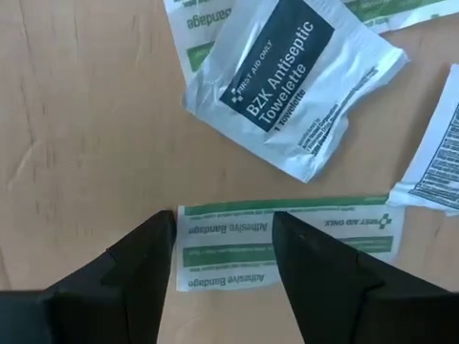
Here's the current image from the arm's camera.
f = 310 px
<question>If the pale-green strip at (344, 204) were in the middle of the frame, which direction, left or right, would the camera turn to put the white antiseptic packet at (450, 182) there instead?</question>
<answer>right</answer>
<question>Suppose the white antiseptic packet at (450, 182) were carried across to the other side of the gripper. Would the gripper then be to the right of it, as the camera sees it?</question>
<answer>yes</answer>
